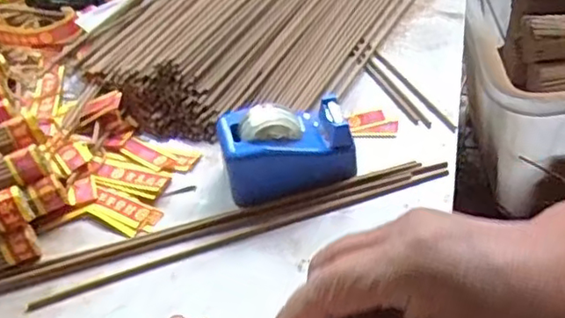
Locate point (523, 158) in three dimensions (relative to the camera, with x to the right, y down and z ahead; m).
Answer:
(0.321, -0.001, 0.803)

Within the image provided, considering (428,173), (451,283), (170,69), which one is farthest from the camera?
(170,69)

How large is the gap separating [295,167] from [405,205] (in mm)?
88

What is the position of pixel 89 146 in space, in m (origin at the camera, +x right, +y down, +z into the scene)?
(-0.156, -0.009, 0.536)

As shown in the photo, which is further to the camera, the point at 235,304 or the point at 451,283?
the point at 235,304

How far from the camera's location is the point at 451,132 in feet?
1.671

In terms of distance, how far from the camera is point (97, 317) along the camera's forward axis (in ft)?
1.419

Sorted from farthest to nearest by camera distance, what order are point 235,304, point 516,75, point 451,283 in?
point 516,75 → point 235,304 → point 451,283

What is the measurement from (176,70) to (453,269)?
37.7 centimetres

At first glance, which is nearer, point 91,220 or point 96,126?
point 91,220

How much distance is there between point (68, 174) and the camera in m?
0.512

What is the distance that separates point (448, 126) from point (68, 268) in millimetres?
312

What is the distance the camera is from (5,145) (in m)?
0.496

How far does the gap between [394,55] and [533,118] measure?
0.763ft

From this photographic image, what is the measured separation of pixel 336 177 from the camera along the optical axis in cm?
47.7

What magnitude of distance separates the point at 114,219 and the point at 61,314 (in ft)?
0.265

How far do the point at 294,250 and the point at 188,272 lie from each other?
0.076 meters

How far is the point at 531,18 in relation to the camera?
901mm

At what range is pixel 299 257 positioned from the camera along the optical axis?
443 millimetres

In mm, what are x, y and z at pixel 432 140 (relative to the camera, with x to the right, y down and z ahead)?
(125, -16, 509)

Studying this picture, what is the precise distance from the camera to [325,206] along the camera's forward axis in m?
0.470

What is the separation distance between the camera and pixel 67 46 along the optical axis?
63.1cm
